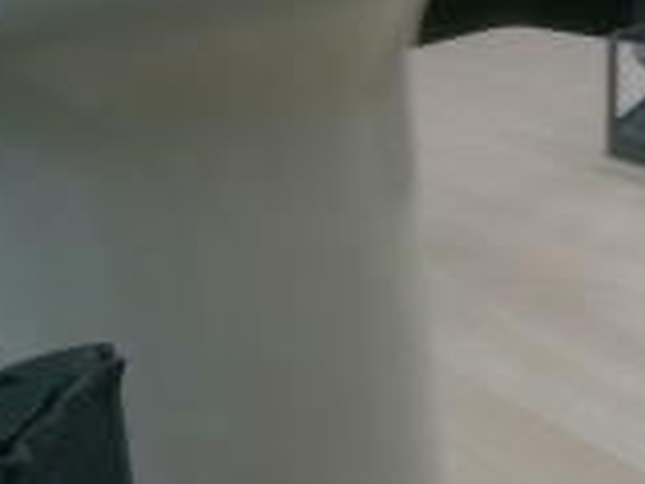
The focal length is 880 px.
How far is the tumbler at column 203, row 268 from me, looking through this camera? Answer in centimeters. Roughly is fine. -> ~12 centimeters
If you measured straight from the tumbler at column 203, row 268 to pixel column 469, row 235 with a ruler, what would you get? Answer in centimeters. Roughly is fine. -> ~27 centimeters
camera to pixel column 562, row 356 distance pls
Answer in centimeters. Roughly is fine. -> ~28 centimeters
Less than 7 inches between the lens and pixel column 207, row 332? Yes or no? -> yes
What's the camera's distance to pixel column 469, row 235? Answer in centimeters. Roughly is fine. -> ~37 centimeters
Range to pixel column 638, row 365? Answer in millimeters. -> ~269 millimeters
